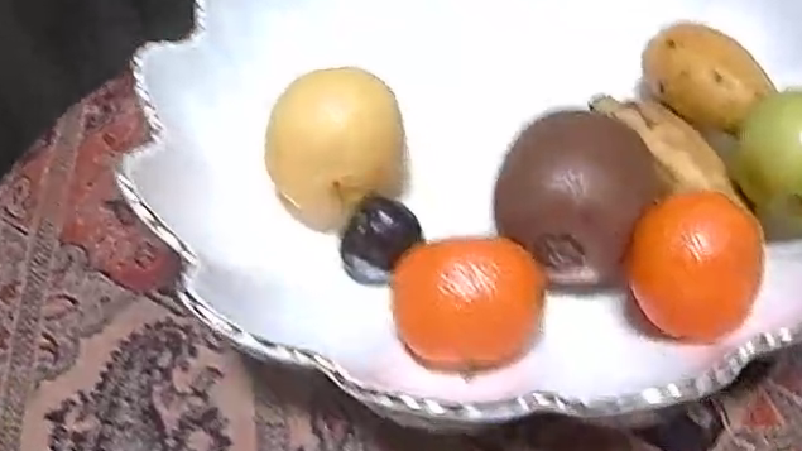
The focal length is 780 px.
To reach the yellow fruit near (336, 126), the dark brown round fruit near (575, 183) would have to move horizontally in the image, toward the left.
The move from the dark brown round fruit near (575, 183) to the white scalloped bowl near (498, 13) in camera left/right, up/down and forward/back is 0.6 inches left, 3.7 inches up and 4.3 inches forward.
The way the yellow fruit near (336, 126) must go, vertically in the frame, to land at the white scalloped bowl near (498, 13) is up.
